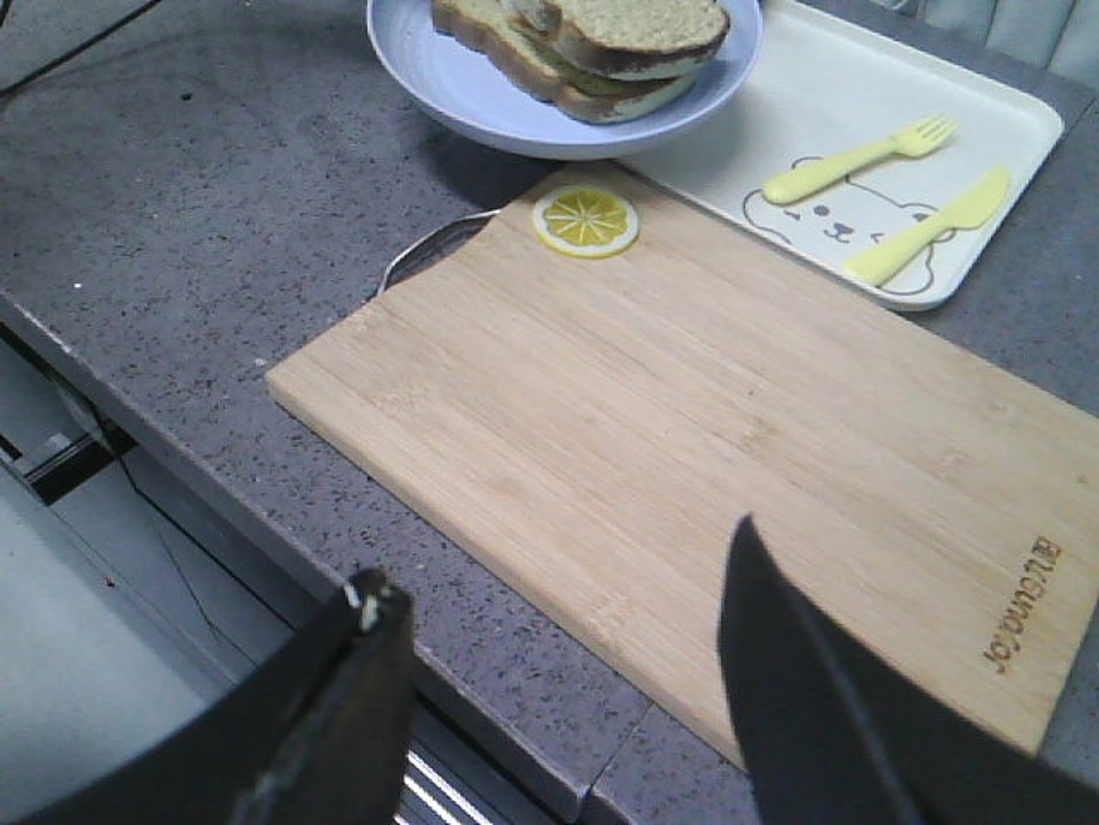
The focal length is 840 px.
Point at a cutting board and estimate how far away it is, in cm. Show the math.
Pixel: (722, 447)
Edges: (366, 306), (1068, 668)
Size in pixels = √((1068 - 366)² + (668 - 306)²) = 790 px
True size ≈ 32.8 cm
Distance from the camera = focal length × true size / size in pixels = 840 × 32.8 / 790 = 34.9 cm
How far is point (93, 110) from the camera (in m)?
0.519
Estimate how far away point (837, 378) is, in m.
0.401
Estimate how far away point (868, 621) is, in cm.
32.2
